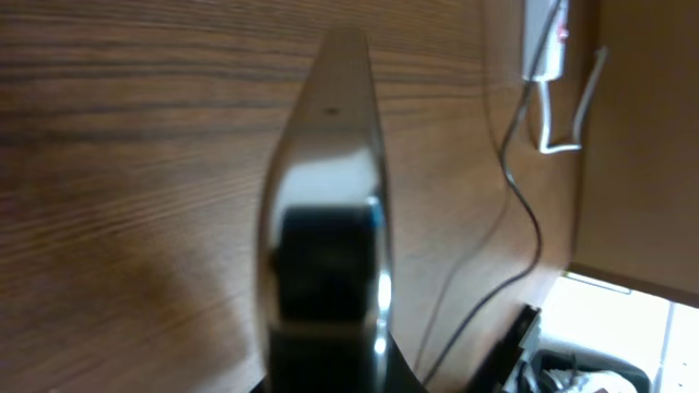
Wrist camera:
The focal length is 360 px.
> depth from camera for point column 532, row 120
42.5 cm.
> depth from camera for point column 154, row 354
13.3 cm.
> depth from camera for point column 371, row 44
19.9 cm.
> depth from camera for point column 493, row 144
34.2 cm.
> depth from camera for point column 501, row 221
38.8 cm.
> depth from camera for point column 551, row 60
37.3 cm.
